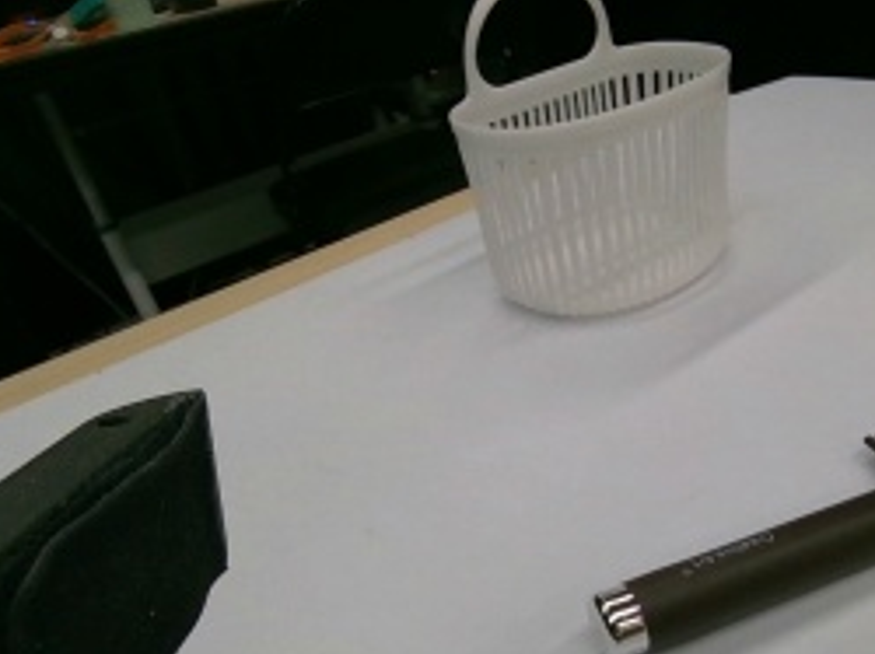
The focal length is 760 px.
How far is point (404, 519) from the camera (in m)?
0.266
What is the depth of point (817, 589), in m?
0.215
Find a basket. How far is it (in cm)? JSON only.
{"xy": [600, 169], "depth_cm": 31.6}
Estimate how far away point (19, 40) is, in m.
1.078
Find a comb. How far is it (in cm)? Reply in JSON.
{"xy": [845, 522], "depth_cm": 21.4}
